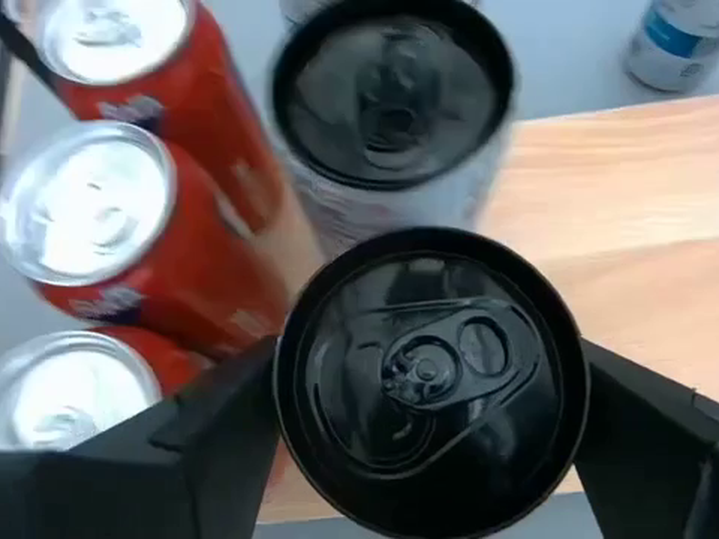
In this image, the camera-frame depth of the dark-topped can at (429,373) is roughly nine centimetres.
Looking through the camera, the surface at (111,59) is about sixteen centimetres away.
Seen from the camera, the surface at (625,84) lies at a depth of thirty-three centimetres.
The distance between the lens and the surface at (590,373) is eight centimetres.
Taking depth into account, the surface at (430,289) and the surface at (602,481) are four centimetres apart.
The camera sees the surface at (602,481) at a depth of eight centimetres.
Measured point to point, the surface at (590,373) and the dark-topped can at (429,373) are three centimetres apart.
